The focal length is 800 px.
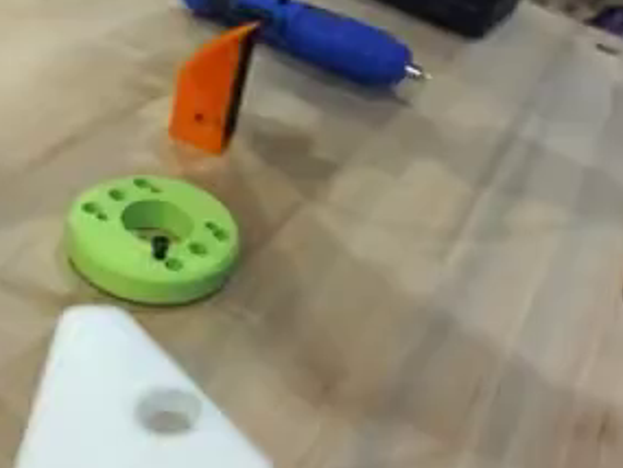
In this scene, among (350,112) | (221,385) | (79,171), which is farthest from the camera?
(350,112)

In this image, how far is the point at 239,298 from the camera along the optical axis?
1.353 feet

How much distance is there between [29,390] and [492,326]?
0.25 m

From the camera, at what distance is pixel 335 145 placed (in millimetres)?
564

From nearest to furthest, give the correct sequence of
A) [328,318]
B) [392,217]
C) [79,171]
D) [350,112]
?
1. [328,318]
2. [79,171]
3. [392,217]
4. [350,112]

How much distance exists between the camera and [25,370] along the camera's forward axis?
0.34m

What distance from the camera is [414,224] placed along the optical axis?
509mm

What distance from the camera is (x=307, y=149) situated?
551 millimetres

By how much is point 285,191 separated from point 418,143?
0.467ft

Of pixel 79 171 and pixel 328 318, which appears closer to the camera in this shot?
pixel 328 318

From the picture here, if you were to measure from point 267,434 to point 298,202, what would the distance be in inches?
7.23

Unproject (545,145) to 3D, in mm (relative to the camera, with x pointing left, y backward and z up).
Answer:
(-187, -649, 71)

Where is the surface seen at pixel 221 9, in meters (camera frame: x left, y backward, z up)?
(0.076, -0.664, 0.189)

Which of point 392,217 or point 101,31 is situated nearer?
point 392,217

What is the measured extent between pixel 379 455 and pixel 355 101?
0.34m

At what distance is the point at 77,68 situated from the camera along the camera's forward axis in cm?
56.1

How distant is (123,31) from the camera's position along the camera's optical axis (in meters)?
0.63

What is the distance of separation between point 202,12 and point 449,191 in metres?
0.28

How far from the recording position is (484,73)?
2.437 ft

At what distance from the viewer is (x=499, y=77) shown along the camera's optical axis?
0.74 m

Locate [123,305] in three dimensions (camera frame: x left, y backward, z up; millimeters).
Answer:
(92, -386, -35)

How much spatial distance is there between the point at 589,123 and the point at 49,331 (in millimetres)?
521

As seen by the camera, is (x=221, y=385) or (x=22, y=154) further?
(x=22, y=154)
